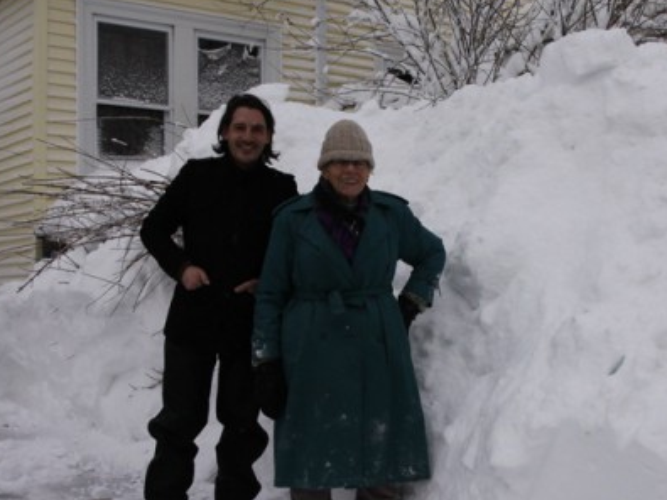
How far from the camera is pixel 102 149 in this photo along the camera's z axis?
29.6ft

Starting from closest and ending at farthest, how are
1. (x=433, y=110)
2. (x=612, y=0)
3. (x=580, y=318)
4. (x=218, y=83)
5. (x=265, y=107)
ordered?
1. (x=580, y=318)
2. (x=265, y=107)
3. (x=433, y=110)
4. (x=612, y=0)
5. (x=218, y=83)

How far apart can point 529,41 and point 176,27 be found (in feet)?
13.5

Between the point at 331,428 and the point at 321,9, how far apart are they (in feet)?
26.4

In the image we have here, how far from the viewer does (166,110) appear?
9405mm

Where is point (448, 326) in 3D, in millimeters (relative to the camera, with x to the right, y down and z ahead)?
(490, 328, 3631)

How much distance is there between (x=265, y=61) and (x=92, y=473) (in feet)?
20.8

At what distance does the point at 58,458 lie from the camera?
498 cm

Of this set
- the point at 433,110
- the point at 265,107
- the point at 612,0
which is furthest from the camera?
the point at 612,0

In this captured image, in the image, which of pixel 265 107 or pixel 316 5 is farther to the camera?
pixel 316 5

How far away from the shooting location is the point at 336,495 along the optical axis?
3776 millimetres

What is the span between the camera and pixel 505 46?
7178 mm

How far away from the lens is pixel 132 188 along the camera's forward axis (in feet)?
19.8

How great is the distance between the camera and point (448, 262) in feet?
12.2

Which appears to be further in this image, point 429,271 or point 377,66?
point 377,66

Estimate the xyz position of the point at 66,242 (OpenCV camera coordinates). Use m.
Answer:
(-1.93, -0.05, 6.32)

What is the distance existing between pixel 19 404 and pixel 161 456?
10.4 ft

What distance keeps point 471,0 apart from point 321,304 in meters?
4.54

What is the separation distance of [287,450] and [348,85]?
21.0 ft

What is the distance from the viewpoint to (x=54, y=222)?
7455 millimetres

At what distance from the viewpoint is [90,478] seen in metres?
4.61

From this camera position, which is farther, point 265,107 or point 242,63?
point 242,63

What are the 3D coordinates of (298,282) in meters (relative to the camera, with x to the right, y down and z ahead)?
(-0.13, 0.13, 3.28)
